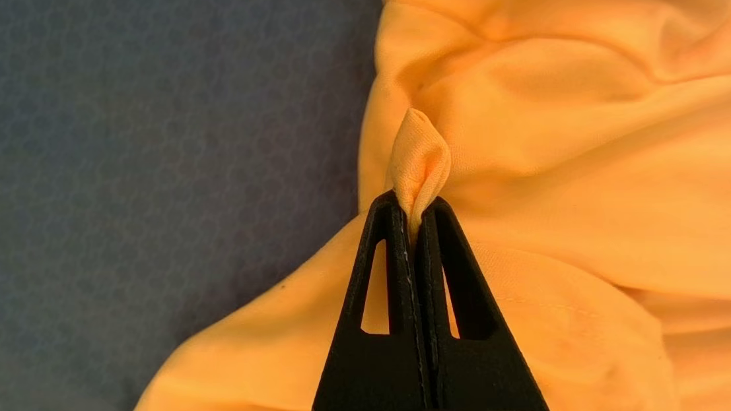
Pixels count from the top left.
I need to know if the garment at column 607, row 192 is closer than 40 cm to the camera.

yes

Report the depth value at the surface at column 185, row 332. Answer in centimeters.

16.3 cm

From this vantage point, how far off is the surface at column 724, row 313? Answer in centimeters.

15.6 cm

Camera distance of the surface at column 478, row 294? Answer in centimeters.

9.3 cm

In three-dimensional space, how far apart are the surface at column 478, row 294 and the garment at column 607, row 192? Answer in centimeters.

8.0 cm

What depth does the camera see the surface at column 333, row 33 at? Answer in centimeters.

15.2 cm

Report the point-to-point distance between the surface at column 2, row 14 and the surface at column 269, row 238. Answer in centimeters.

12.1 cm

